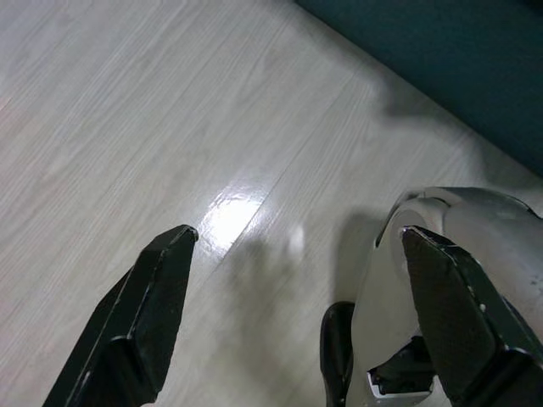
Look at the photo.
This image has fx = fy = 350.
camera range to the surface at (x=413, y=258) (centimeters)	10
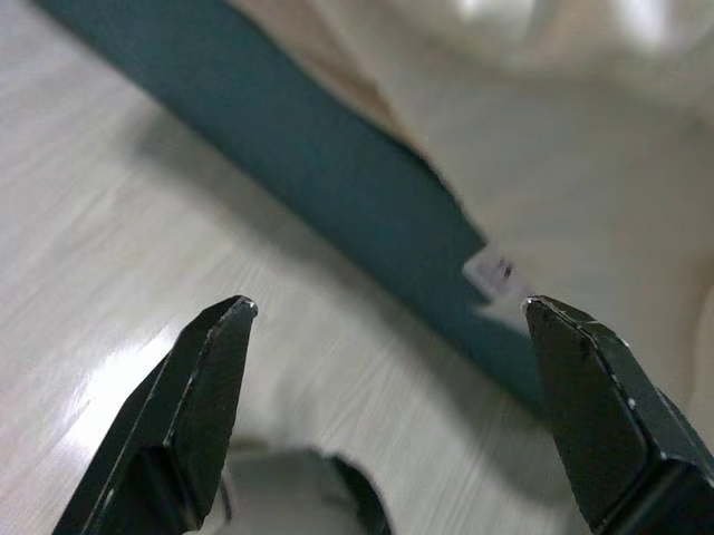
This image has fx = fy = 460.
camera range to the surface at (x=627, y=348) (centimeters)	8
